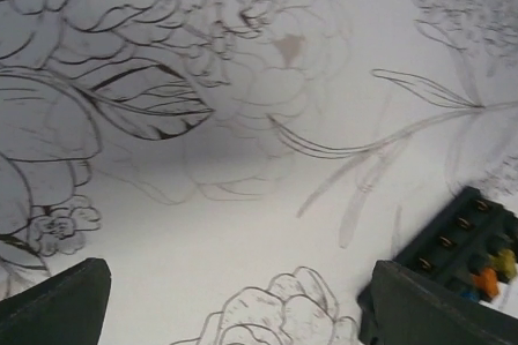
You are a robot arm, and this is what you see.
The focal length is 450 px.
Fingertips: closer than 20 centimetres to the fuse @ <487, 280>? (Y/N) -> Y
